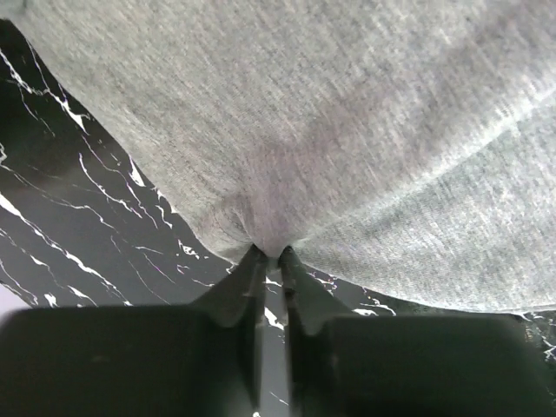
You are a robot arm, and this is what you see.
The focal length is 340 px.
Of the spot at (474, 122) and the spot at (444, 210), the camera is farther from the spot at (444, 210).
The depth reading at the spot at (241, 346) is 6 centimetres.
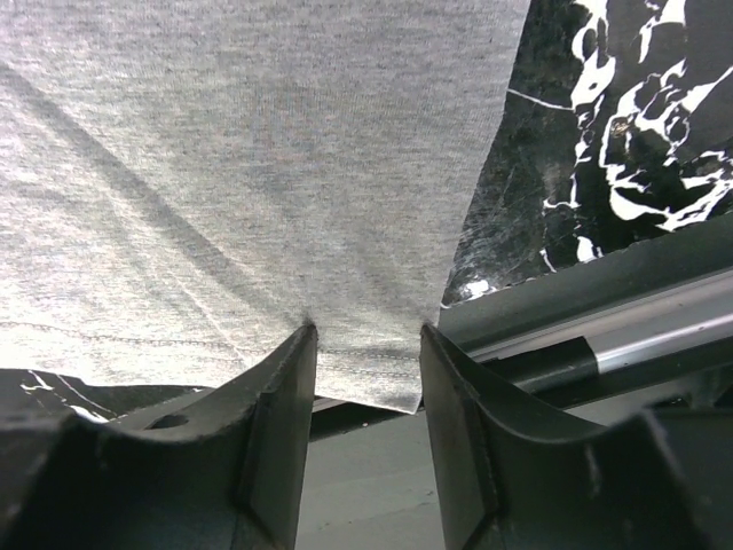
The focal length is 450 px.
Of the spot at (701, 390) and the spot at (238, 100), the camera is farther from the spot at (701, 390).
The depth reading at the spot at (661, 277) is 16 centimetres.
